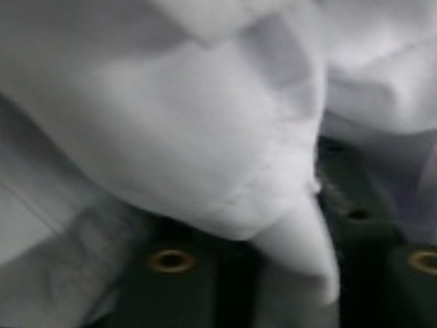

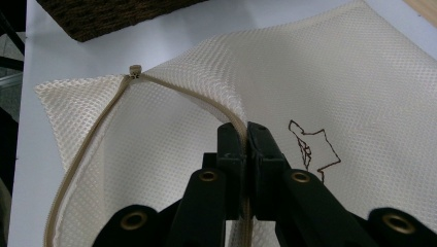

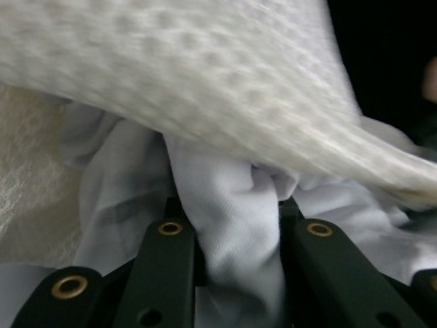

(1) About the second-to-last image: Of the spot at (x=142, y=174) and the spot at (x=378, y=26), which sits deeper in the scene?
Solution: spot at (x=378, y=26)
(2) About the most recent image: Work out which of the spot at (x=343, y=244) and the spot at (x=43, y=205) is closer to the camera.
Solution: spot at (x=343, y=244)
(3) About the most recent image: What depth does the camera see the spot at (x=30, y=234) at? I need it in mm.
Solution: 96
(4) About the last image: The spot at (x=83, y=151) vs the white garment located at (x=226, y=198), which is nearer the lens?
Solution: white garment located at (x=226, y=198)
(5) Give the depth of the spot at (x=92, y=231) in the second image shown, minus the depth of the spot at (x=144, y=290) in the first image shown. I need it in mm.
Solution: 88
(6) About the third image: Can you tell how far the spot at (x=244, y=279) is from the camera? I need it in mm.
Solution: 71
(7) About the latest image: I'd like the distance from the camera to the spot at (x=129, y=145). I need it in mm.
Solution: 85
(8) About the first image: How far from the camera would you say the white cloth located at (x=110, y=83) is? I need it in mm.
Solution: 73
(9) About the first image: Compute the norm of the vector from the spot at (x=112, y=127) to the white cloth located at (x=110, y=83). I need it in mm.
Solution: 6
